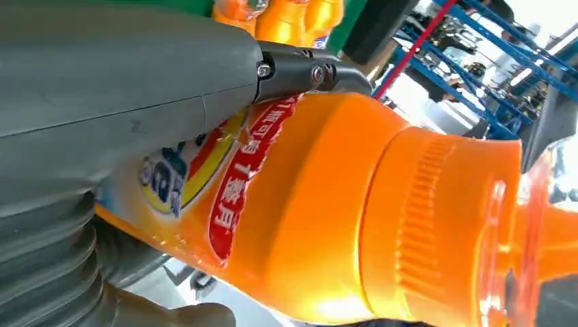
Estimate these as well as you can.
3D dist pixel (249, 18) to pixel (302, 40) - 11.9 cm
farther item, pixel (249, 18) vs pixel (302, 40) - pixel (302, 40)
distance from camera to pixel (300, 40) - 42.3 cm
